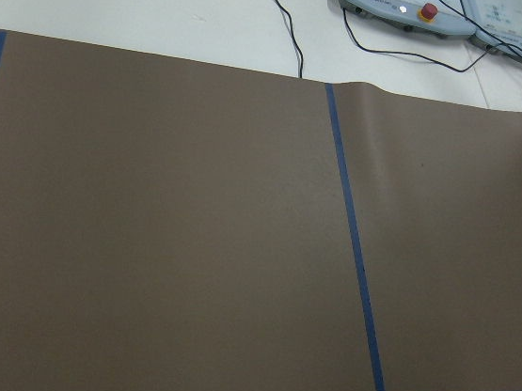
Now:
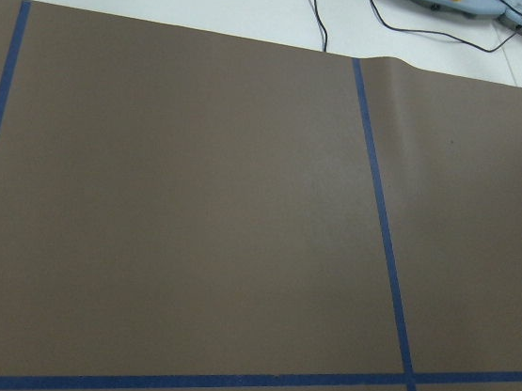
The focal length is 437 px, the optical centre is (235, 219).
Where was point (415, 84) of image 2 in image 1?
[387, 109]
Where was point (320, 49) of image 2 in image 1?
[295, 74]
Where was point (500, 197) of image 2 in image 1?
[470, 219]
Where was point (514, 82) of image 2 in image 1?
[486, 102]
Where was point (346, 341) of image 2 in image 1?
[320, 367]
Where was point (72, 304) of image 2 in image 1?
[48, 339]
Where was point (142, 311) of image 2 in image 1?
[118, 343]
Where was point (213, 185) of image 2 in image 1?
[188, 214]
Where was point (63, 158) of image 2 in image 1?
[38, 190]
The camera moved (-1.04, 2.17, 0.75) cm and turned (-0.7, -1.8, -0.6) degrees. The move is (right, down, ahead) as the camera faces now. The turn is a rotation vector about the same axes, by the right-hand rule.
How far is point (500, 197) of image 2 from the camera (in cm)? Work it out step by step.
In image 1: (470, 219)
Lens distortion: small
With the camera's turn undone = (470, 219) rotated by (0.7, 1.8, 0.6) degrees = (488, 216)
Parallax in y = 216 - 197 = 19 px
Pixels from centre = 216 - 219 = -3 px
Depth = (focal length * move down - pixels from centre * move ahead) / parallax = (437 * 2.17 - (-3) * 0.75) / 19 = (948.29 - (-2.25)) / 19 = 950.54 / 19 = 50.0 cm
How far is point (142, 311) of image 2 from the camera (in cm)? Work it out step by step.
In image 1: (118, 343)
Lens distortion: small
With the camera's turn undone = (118, 343) rotated by (0.7, 1.8, 0.6) degrees = (132, 335)
Parallax in y = 335 - 311 = 24 px
Pixels from centre = 335 - 219 = 116 px
Depth = (focal length * move down - pixels from centre * move ahead) / parallax = (437 * 2.17 - 116 * 0.75) / 24 = (948.29 - 87) / 24 = 861.29 / 24 = 35.9 cm
